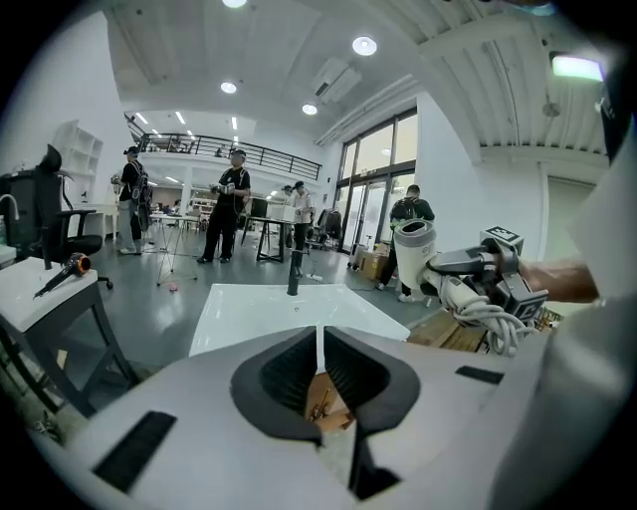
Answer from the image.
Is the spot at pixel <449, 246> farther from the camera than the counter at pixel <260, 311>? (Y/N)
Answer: Y
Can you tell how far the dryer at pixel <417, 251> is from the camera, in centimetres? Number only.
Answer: 20.2
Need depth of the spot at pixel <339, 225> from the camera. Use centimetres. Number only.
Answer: 491.3
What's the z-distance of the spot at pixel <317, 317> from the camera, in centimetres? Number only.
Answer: 46.3
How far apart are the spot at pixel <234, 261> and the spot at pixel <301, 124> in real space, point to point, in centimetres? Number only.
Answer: 617.0
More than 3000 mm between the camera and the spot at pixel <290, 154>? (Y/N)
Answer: Y
